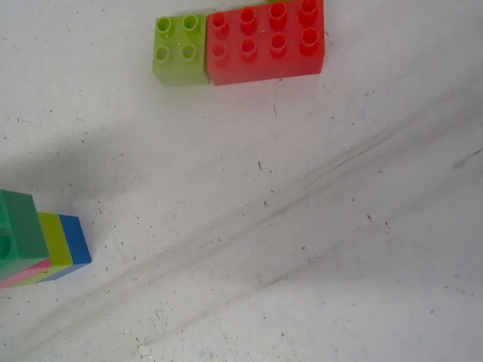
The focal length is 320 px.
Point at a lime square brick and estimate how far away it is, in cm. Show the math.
Position in the image: (180, 69)
Endpoints: (153, 52), (205, 48)
Apparent size = √((205 − 153)² + (52 − 48)²) = 52 px
Actual size ≈ 3.1 cm
Depth = focal length × actual size / apparent size = 320 × 3.1 / 52 = 19.1 cm
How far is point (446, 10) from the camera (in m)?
0.18
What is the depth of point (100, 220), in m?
0.22
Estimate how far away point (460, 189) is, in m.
0.17
